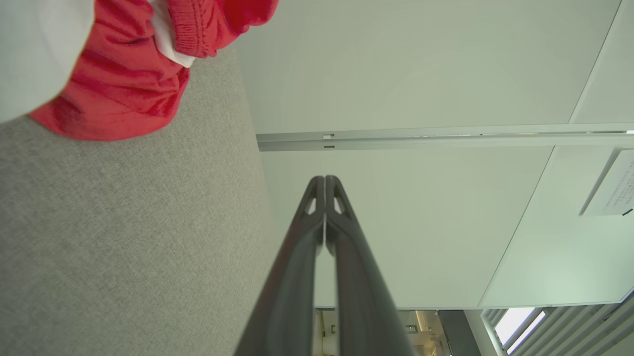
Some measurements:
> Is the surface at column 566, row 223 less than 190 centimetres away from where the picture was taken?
Yes.
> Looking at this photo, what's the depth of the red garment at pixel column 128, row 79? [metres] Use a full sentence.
Along the camera's viewing axis, the red garment at pixel column 128, row 79 is 0.137 metres out.
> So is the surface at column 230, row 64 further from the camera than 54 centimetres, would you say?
No.
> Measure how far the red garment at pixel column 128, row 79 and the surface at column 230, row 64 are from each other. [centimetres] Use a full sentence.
distance from the red garment at pixel column 128, row 79 to the surface at column 230, row 64 is roughly 20.2 centimetres
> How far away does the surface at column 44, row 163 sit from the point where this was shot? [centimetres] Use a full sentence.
The surface at column 44, row 163 is at a depth of 11.4 centimetres.
